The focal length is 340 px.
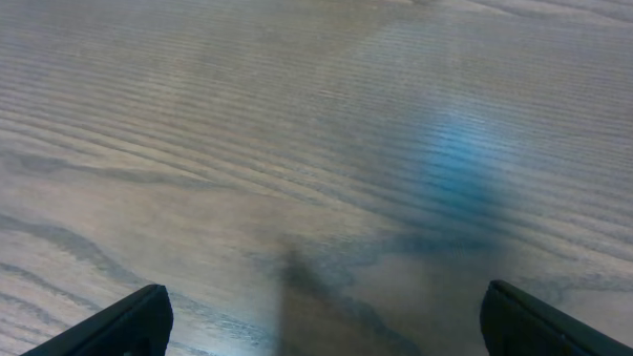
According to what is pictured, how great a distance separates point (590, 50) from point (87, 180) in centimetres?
34.1

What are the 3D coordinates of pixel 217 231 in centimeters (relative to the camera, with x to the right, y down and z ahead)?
(-5.5, 3.0, 19.1)

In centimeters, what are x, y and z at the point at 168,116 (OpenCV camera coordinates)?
(-9.9, -4.2, 22.9)

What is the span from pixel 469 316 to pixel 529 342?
0.10m

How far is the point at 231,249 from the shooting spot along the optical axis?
18.5 centimetres

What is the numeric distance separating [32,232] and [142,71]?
0.13 m

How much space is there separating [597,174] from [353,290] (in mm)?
153

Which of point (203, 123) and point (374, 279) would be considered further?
point (203, 123)

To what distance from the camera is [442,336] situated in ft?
0.52

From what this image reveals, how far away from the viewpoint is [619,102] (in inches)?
8.23

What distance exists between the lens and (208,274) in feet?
0.59

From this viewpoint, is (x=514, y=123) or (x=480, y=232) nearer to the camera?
(x=480, y=232)

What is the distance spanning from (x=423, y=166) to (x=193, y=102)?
0.514 feet

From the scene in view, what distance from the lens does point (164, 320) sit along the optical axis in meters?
0.10

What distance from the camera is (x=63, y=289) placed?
18.2cm

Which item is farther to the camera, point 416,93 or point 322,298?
point 416,93

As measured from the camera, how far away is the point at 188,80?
242mm

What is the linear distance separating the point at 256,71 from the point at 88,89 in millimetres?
123

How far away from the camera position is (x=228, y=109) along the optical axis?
0.748 feet

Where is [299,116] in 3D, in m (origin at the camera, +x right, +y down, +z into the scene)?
(-0.011, -0.040, 0.222)

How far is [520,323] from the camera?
72 mm
